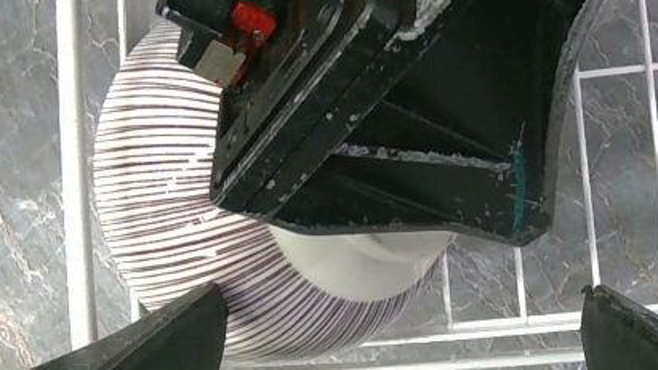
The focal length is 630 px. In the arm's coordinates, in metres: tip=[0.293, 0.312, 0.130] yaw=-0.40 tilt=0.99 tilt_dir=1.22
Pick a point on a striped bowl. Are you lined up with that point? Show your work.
Striped bowl: pixel (306, 297)
Spot straight below the gripper: (403, 304)
Offset right in the image ≈ -0.022 m
Offset up in the image ≈ 0.001 m
Image right, in the arm's axes = (cos(yaw), sin(yaw)) = (cos(-0.40), sin(-0.40)) = (0.921, -0.389)
Image up, in the arm's axes = (-sin(yaw), cos(yaw)) = (0.389, 0.921)
Move = offset right × image right + offset up × image up = -0.022 × (0.921, -0.389) + 0.001 × (0.389, 0.921) = (-0.020, 0.009) m
Goal = tip + move = (0.293, 0.312) + (-0.020, 0.009) = (0.273, 0.321) m
Distance to move = √((-0.020)² + 0.009²) = 0.022 m
Lined up (within 0.02 m)? 0.022 ≥ 0.02, so no
